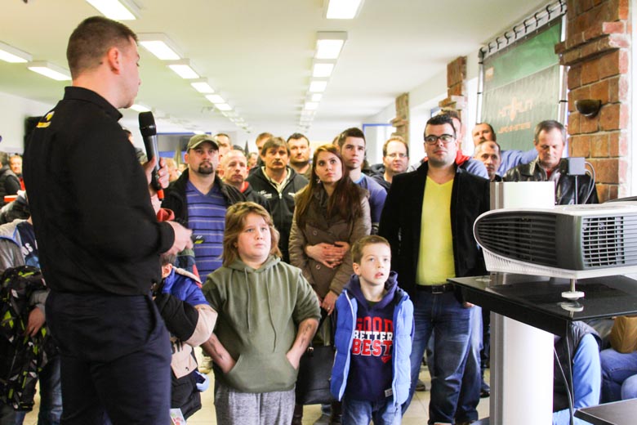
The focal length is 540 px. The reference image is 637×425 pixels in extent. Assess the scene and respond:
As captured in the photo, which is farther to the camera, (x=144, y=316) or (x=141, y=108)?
(x=141, y=108)

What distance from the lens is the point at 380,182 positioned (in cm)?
375

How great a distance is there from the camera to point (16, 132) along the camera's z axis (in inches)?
400

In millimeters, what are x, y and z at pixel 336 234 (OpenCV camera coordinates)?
(91, 111, 2662)

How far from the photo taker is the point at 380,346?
2068mm

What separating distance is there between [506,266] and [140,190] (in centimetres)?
87

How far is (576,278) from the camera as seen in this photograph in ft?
2.94

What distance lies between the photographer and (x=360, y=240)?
88.2 inches

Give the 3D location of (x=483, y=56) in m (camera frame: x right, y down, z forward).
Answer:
(1.72, -1.62, 5.62)

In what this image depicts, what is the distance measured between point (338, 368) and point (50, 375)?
1.17m

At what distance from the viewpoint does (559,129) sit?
9.98ft

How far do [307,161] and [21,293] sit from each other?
2.38 metres

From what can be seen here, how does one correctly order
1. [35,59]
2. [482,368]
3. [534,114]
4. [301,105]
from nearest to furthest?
[482,368] < [534,114] < [35,59] < [301,105]

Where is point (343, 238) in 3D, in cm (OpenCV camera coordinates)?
(12, 13, 266)

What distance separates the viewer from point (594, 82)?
10.6ft

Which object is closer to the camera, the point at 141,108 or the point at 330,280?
the point at 330,280

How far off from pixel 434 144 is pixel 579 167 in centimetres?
86

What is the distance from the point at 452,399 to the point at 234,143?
15763mm

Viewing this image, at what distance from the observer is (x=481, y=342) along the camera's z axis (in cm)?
276

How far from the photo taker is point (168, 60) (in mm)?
6250

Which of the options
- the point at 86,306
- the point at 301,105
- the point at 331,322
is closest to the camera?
the point at 86,306

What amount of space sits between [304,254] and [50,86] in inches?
307

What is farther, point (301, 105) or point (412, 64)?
point (301, 105)
